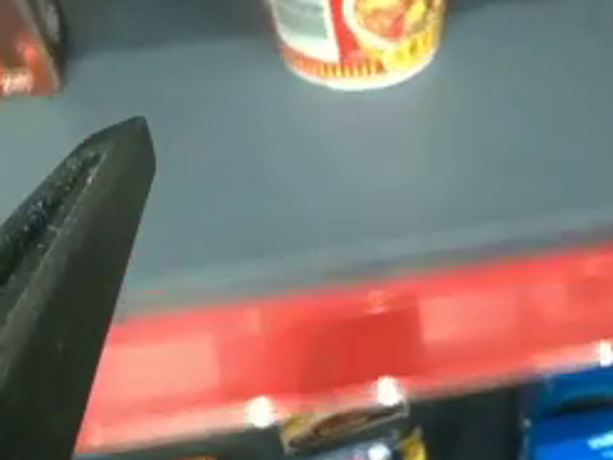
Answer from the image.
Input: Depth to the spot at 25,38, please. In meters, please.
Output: 0.285 meters.
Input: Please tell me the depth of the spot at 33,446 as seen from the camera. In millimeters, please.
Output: 92 millimeters.
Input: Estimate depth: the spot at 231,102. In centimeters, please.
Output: 29.5 centimeters.
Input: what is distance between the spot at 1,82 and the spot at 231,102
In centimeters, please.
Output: 8.0 centimeters.
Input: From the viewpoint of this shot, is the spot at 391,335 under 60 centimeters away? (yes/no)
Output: Yes.
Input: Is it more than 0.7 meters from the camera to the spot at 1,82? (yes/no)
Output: No.
